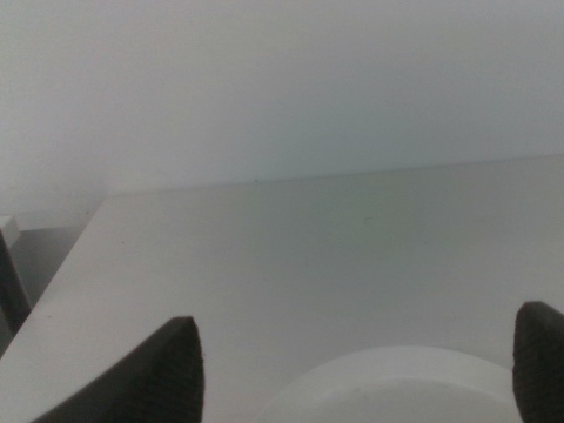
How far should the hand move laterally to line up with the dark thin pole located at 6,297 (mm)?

Left: 271 millimetres.

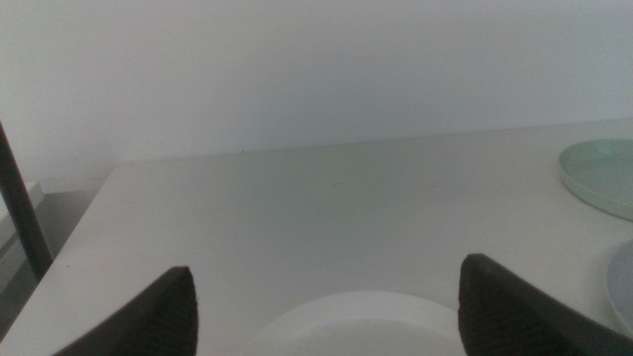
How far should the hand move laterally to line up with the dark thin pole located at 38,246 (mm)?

Left: 267 millimetres.

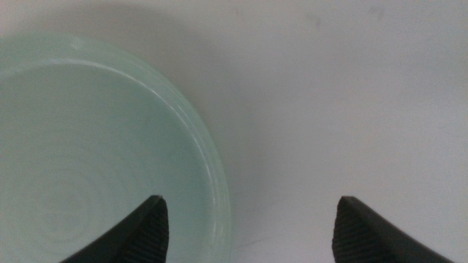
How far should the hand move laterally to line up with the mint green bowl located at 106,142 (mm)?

Left: 78 millimetres.

